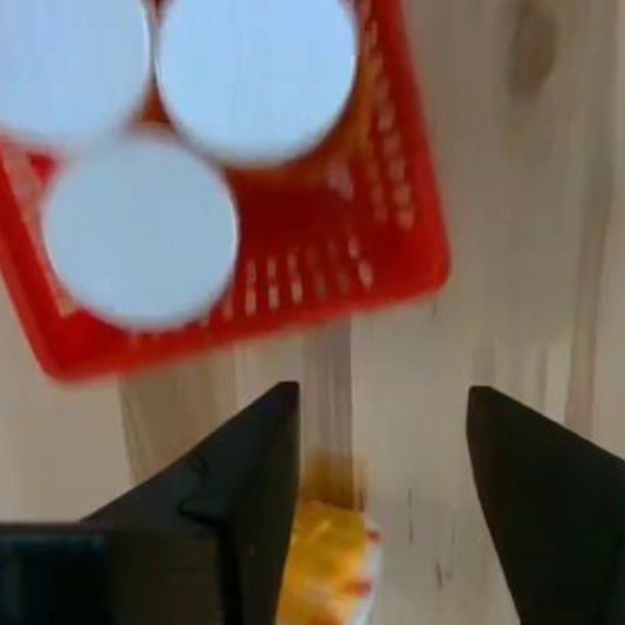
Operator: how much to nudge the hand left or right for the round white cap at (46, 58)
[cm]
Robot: Best guess: 7.3 cm left.
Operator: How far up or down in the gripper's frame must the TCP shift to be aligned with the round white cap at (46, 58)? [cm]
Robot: You'd move 6.7 cm up.
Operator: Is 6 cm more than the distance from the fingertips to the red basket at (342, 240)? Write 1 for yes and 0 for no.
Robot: 0
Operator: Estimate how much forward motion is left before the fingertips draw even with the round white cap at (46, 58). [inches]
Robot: Around 1.4 in to go.
